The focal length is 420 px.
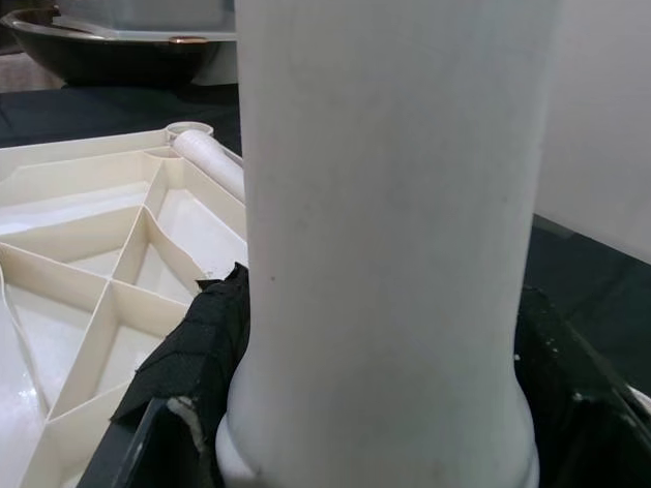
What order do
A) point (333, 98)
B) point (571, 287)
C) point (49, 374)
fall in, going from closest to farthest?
1. point (333, 98)
2. point (49, 374)
3. point (571, 287)

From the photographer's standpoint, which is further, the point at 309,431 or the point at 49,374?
the point at 49,374

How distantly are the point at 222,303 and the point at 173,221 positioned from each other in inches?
11.30

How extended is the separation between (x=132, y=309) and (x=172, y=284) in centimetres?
3.7

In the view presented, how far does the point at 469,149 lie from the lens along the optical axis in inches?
2.00

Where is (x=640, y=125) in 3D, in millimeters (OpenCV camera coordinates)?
(330, -124, 438)

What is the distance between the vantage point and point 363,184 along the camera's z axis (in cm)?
5.2

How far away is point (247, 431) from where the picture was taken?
60 millimetres

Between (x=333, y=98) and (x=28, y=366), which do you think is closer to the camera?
(x=333, y=98)

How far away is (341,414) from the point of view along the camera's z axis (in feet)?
0.182

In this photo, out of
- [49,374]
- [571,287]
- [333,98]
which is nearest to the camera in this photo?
[333,98]

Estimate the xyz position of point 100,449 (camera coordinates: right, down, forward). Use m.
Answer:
(-0.029, 0.027, 0.055)

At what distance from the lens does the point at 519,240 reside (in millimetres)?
59

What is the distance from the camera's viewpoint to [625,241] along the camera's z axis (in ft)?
1.567

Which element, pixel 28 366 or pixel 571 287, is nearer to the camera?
pixel 28 366

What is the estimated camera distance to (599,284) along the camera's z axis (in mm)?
365

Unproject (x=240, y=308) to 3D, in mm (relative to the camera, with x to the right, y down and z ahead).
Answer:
(-16, 12, 80)

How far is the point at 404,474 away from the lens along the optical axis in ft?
0.183

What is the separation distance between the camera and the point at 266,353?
5.9 cm

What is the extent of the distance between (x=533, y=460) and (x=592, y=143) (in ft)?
1.673

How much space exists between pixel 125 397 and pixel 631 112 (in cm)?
54.0

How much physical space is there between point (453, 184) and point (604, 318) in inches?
13.54

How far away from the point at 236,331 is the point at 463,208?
0.148 feet
